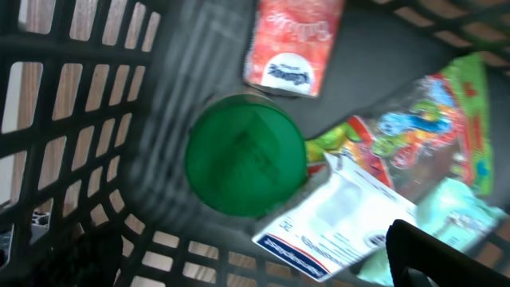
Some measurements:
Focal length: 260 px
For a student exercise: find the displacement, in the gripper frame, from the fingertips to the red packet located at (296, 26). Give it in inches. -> 1.1 right, then 2.6 up, then 4.6 forward
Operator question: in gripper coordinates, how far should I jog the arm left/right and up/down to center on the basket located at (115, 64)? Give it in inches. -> 3.0 left, then 1.9 up
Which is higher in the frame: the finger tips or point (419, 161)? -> point (419, 161)
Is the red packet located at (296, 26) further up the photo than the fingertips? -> yes
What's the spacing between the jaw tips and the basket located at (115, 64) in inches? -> 4.6
